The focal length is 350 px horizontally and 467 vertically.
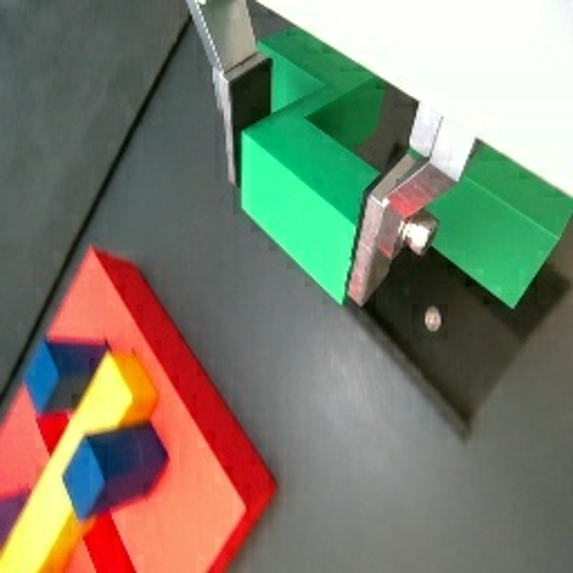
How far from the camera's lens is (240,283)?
31.9 centimetres

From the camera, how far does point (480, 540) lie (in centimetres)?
22.1

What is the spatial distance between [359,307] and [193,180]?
0.701ft

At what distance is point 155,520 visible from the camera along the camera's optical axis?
0.262 meters

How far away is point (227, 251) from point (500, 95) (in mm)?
282

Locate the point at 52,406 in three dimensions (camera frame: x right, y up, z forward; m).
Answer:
(-0.166, -0.064, 0.254)

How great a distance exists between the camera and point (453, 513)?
9.02 inches

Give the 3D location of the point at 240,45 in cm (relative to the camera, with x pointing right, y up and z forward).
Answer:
(-1.6, 7.5, 14.4)

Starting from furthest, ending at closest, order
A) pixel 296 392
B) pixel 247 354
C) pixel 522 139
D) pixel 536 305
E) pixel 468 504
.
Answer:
pixel 247 354
pixel 296 392
pixel 468 504
pixel 536 305
pixel 522 139

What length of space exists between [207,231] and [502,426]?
26.8cm

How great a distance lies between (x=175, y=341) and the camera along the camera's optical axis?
32.2cm

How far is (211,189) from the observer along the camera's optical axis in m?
0.346

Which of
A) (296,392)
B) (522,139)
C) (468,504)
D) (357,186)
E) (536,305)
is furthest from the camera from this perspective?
(296,392)

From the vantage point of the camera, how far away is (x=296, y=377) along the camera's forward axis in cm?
28.6

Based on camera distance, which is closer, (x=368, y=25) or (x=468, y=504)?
(x=368, y=25)

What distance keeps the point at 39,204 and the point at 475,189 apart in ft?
1.423

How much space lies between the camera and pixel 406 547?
0.238 m

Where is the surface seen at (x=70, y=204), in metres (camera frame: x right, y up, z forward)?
(-0.242, 0.073, 0.402)

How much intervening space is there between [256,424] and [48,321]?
0.988 feet

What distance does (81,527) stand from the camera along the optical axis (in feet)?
0.940

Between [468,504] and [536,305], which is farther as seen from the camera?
[468,504]

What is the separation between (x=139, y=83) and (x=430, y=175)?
0.377m

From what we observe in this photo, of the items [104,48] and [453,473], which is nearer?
[453,473]
